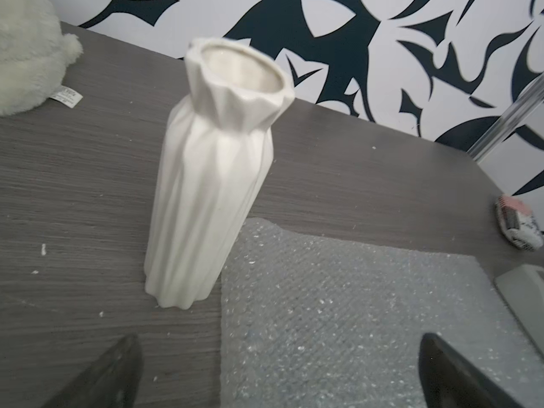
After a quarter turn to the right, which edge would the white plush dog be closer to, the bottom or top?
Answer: top
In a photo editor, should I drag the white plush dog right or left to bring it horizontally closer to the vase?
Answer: right
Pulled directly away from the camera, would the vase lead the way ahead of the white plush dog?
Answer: no
